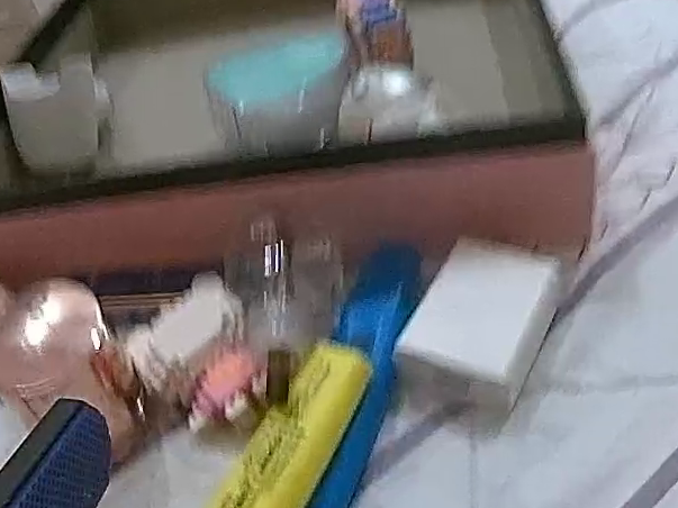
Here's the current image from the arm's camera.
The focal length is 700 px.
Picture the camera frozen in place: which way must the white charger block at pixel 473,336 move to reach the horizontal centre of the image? Left.
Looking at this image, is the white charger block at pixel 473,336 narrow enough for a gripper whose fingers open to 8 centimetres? Yes.
